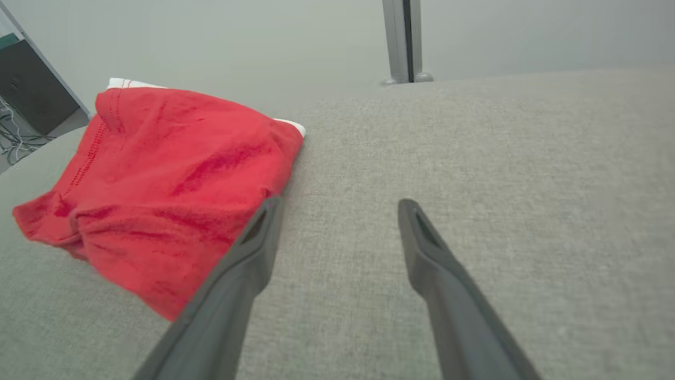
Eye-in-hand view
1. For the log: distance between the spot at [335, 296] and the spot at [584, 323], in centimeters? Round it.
11
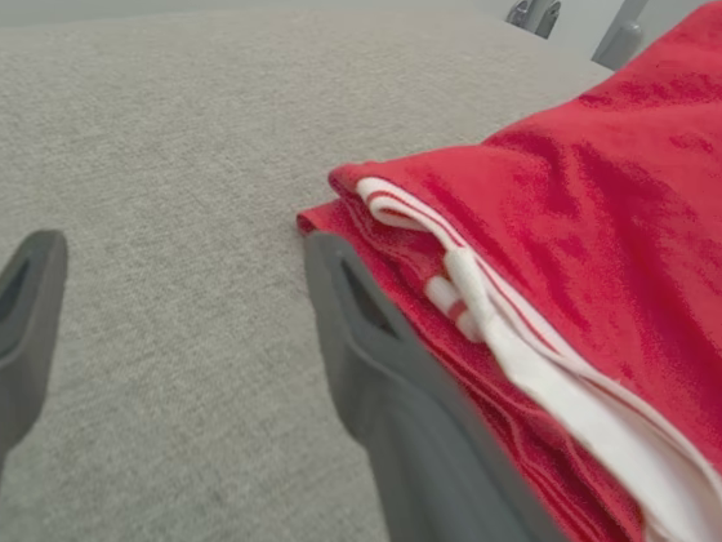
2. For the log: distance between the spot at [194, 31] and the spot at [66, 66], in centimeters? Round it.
9
